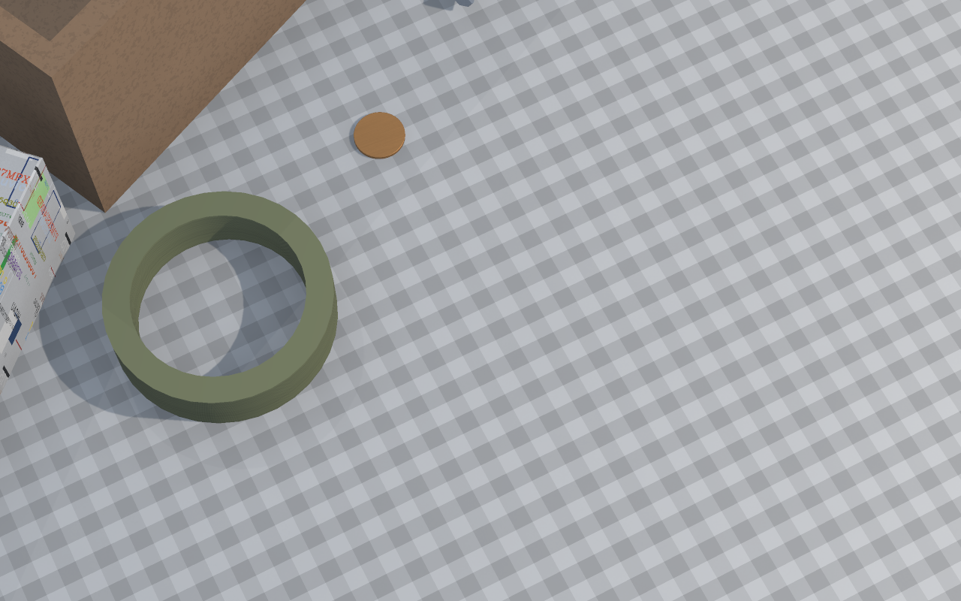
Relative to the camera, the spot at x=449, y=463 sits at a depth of 33.8 inches.
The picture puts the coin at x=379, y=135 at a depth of 36.3 inches.
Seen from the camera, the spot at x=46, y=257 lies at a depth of 34.5 inches.
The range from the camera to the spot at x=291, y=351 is 33.6 inches.
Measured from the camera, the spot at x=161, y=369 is 33.5 inches away.
